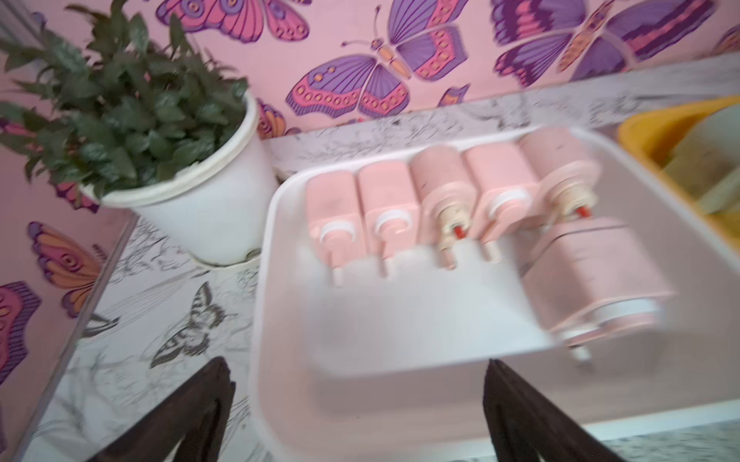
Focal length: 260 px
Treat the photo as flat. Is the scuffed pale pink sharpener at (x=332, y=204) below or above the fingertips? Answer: above
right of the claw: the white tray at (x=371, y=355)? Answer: yes
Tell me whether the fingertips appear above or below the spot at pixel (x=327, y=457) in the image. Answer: above
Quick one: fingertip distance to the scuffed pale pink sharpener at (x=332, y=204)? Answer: approximately 0.172 m
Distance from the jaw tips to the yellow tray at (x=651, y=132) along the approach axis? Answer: approximately 0.231 m
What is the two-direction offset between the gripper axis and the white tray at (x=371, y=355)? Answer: 0.013 m right; 0.122 m down
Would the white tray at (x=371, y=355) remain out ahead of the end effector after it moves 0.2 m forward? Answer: no
